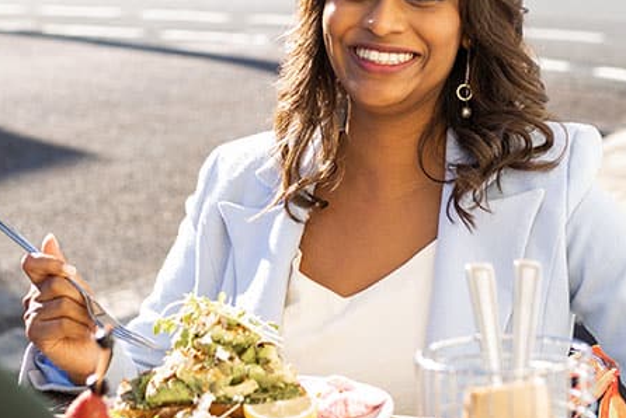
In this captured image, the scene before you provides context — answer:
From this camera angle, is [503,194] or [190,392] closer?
[190,392]

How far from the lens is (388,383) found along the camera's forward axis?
2917mm

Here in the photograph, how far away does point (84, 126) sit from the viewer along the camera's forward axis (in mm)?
10990

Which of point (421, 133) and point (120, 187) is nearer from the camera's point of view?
point (421, 133)

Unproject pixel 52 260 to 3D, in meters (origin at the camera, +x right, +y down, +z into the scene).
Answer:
(-0.36, 0.07, 2.35)

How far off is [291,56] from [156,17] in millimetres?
15053

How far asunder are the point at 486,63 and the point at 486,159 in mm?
200

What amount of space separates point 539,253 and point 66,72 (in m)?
10.9

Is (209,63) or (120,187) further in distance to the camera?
(209,63)

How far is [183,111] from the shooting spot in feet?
38.2

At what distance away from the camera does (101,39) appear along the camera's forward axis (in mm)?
15811

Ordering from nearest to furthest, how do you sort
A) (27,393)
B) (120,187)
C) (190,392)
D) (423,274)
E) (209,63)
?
1. (27,393)
2. (190,392)
3. (423,274)
4. (120,187)
5. (209,63)

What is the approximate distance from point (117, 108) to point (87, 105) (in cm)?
24

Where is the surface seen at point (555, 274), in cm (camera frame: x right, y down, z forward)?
(41, 11, 289)

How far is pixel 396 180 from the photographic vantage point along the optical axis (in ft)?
10.1

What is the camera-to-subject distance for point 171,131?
35.6 feet

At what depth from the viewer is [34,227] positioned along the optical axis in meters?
7.94

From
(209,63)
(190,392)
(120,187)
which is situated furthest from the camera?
(209,63)

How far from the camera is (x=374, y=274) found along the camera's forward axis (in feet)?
9.74

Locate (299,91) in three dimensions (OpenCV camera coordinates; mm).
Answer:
(-25, -223, 3229)

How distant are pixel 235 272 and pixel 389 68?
1.51 feet

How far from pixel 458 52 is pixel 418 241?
1.21ft

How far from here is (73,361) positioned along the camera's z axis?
2.50 metres
